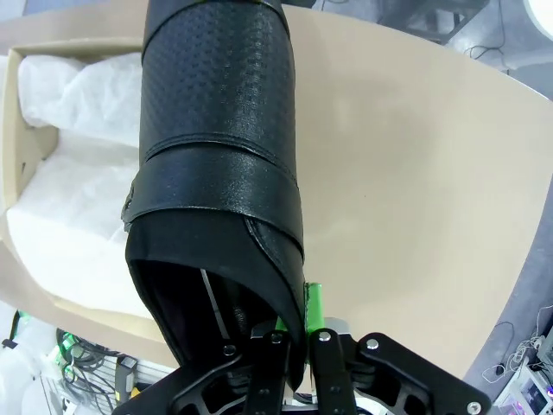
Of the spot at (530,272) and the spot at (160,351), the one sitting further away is the spot at (530,272).
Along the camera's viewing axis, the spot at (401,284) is 0.433 metres out.
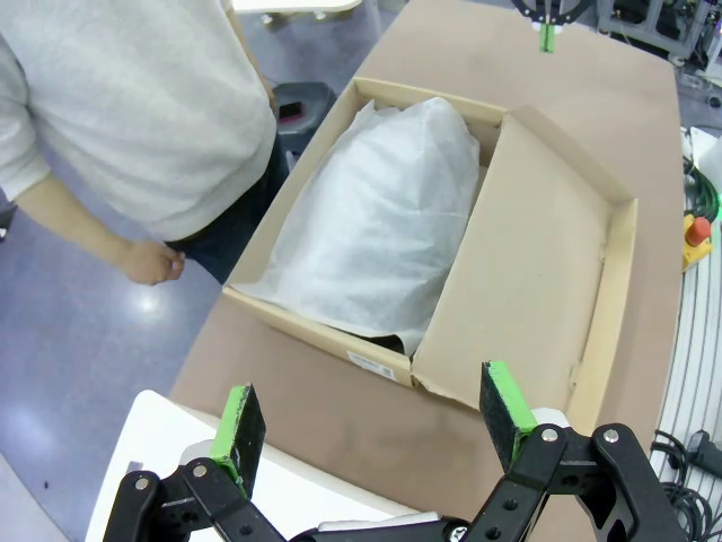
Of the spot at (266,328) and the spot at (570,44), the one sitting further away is the spot at (570,44).
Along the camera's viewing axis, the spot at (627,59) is 0.620 metres out.
